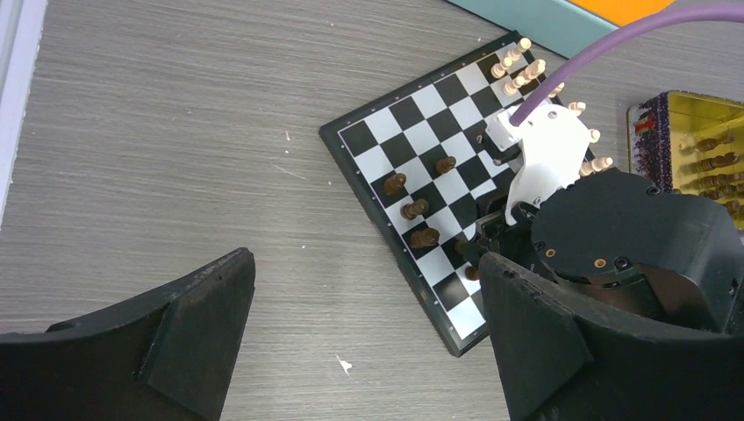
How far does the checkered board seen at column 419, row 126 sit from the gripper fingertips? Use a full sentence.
The gap from the gripper tips to the checkered board is around 29.9 centimetres.
